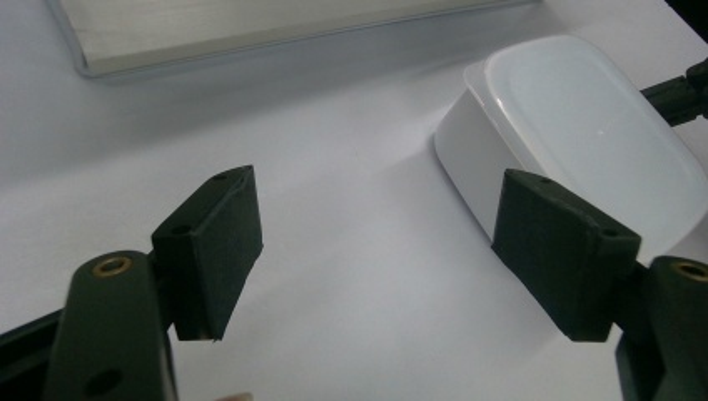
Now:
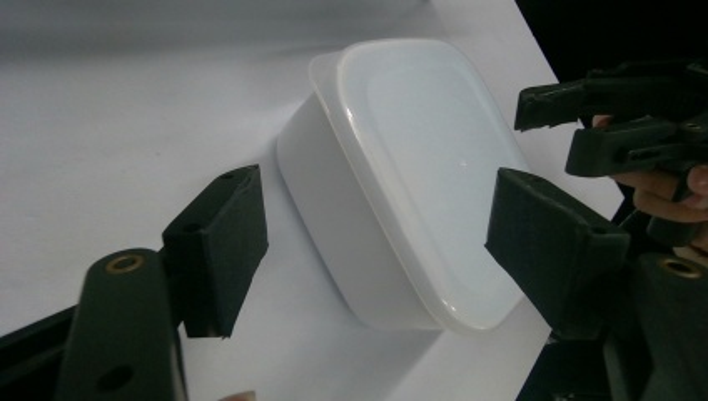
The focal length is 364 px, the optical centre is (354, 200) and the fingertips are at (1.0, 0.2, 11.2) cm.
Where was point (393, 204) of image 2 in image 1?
[543, 165]
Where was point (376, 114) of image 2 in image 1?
[520, 100]
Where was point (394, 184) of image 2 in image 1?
[542, 150]
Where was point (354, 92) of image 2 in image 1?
[501, 86]
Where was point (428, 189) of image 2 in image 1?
[571, 153]
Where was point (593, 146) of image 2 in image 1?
out of view
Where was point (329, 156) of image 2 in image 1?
[483, 138]
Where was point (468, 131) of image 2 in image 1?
[601, 104]
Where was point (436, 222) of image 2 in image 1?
[582, 178]
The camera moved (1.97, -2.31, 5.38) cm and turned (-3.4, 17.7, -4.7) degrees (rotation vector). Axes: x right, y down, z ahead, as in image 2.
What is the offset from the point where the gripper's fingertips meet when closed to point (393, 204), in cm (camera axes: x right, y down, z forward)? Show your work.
Same point in image 1: (543, 165)
Lens distortion: small
With the camera's turn undone = (543, 165) rotated by (3.4, -17.7, 4.7) degrees = (420, 157)
Shift in y = 157 − 204 = -47 px
Pixels from centre = 157 − 200 = -43 px
Depth = (focal length × move down − pixels from centre × move ahead) ÷ shift = (364 × (-2.31) − (-43) × 5.38) ÷ (-47) = (-840.84 − (-231.34)) ÷ (-47) = -609.5 ÷ (-47) = 13.0 cm
Right of the camera = (x − centre x) × depth ÷ focal length = (393 − 354) × 13.0 ÷ 364 = 1.4 cm
Down from the camera = (y − centre y) × depth ÷ focal length = (204 − 200) × 13.0 ÷ 364 = 0.1 cm
From the fingertips = (right, down, depth) − fingertips = (1.4, 0.1, 13.0) − (1.0, 0.2, 11.2) = (0.4, -0.1, 1.8) cm
Would the fingertips close on that exact spot? no
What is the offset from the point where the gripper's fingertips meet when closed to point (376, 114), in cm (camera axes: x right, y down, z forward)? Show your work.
Same point in image 1: (520, 100)
Lens distortion: small
With the camera's turn undone = (520, 100) rotated by (3.4, -17.7, 4.7) degrees = (407, 95)
Shift in x = 407 − 376 = 31 px
Pixels from centre = 407 − 354 = 53 px
Depth = (focal length × move right − pixels from centre × move ahead) ÷ shift = (364 × 1.97 − 53 × 5.38) ÷ 31 = (717.08 − 285.14) ÷ 31 = 431.94 ÷ 31 = 13.9 cm
Right of the camera = (x − centre x) × depth ÷ focal length = (376 − 354) × 13.9 ÷ 364 = 0.8 cm
Down from the camera = (y − centre y) × depth ÷ focal length = (114 − 200) × 13.9 ÷ 364 = -3.3 cm
From the fingertips = (right, down, depth) − fingertips = (0.8, -3.3, 13.9) − (1.0, 0.2, 11.2) = (-0.2, -3.5, 2.7) cm
Would the fingertips close on that exact spot? no
